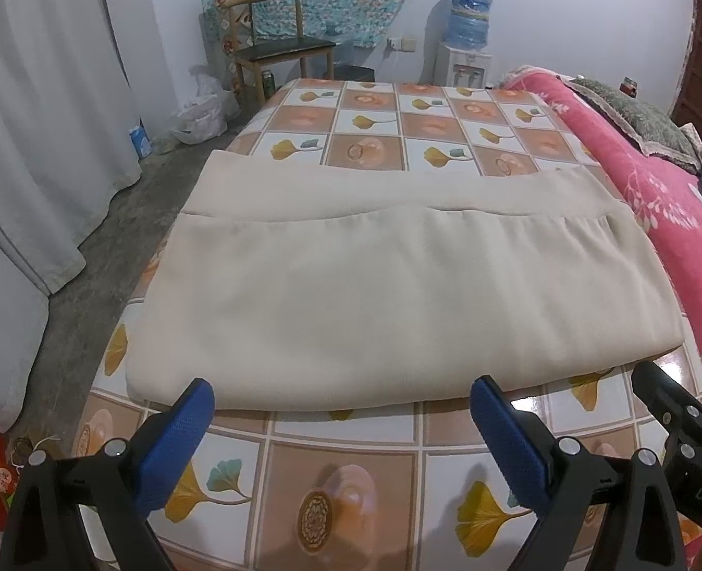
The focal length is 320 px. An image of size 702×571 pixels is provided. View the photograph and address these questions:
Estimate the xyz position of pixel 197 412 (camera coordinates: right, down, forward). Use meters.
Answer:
(-0.052, 0.043, 0.094)

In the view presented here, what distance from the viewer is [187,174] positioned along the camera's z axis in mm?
1237

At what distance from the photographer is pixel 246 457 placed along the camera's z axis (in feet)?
0.580

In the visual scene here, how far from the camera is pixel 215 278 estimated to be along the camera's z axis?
237mm

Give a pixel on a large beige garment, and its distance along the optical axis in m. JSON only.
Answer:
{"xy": [382, 295], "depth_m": 0.207}

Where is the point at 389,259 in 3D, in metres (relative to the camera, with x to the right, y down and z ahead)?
(0.026, -0.018, 0.221)

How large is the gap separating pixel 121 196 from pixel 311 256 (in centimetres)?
147.6

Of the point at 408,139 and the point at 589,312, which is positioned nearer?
the point at 589,312

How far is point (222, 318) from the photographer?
0.708 feet

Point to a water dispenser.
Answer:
(466,39)

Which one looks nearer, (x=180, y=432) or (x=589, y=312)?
(x=180, y=432)

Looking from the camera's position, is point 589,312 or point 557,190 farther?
point 557,190

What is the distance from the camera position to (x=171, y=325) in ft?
0.700

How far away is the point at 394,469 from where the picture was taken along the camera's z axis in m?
0.176

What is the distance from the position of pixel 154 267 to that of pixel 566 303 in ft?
1.204

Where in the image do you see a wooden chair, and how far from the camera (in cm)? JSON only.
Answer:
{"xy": [273, 50], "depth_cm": 114.9}

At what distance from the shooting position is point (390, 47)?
1.603 meters

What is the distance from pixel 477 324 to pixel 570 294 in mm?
95

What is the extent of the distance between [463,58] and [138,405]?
6.754 ft

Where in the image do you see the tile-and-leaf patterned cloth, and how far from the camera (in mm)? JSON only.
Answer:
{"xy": [341, 509], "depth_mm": 160}

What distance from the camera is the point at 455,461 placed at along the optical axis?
17.6 centimetres
